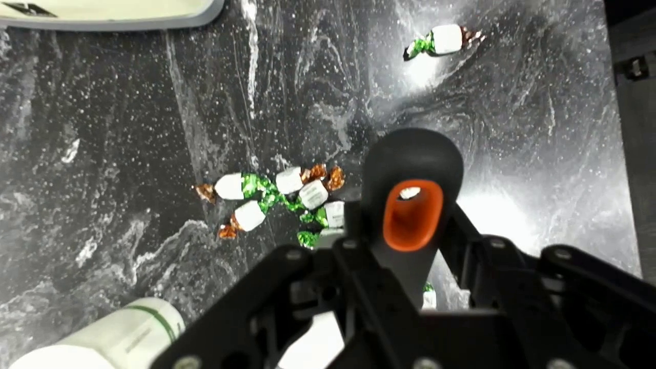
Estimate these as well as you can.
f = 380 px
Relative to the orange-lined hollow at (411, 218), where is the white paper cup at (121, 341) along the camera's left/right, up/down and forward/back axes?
177 millimetres to the left, then 95 millimetres down, then 108 millimetres forward
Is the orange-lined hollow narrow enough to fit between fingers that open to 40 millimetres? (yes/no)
Yes
